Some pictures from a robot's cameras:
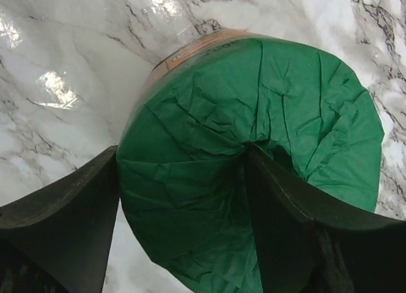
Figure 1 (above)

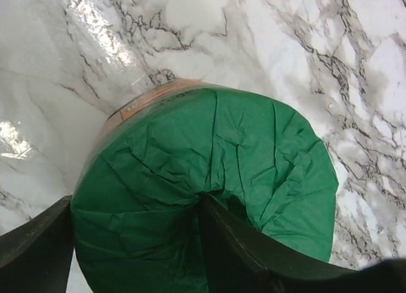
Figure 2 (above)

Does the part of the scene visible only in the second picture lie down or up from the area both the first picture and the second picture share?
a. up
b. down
a.
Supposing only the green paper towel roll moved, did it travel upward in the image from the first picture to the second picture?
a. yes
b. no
b.
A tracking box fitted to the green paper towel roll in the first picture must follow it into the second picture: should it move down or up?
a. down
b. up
a.
